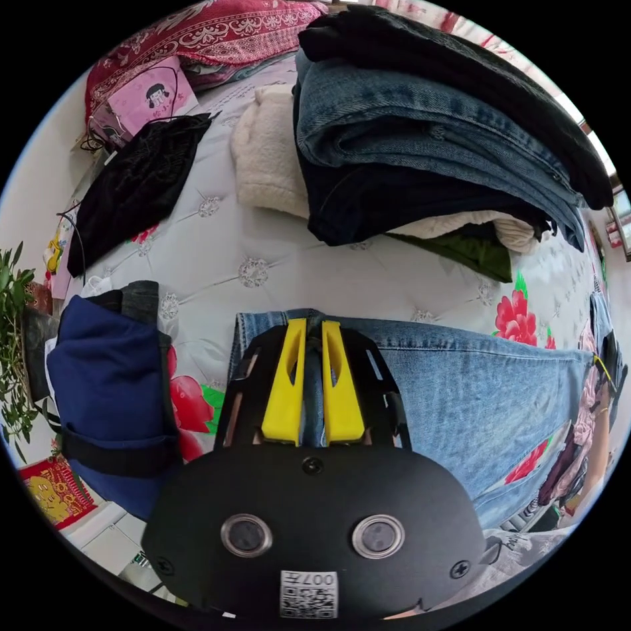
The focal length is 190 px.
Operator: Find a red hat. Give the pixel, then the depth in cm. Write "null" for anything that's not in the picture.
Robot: null
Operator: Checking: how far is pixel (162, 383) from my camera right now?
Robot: Around 18.6 cm.
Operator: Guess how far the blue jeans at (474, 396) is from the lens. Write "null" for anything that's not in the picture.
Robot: Around 21.0 cm.
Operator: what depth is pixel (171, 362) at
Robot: Around 21.1 cm.
